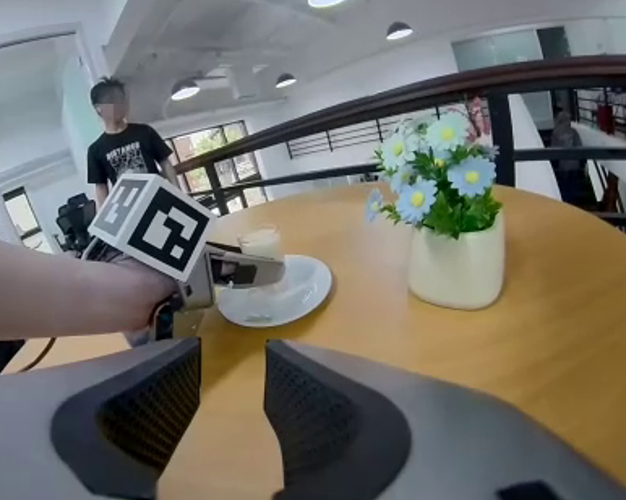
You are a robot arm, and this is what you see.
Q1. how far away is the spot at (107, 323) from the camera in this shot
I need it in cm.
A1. Roughly 15.8 cm.

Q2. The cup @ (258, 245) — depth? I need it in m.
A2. 0.296 m.

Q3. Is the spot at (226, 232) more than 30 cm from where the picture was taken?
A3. Yep.

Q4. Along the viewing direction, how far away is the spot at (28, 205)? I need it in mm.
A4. Around 2401 mm.

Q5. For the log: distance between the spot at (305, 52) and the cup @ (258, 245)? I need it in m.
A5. roughly 7.723 m

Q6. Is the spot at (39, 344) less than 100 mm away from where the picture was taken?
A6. Nope.

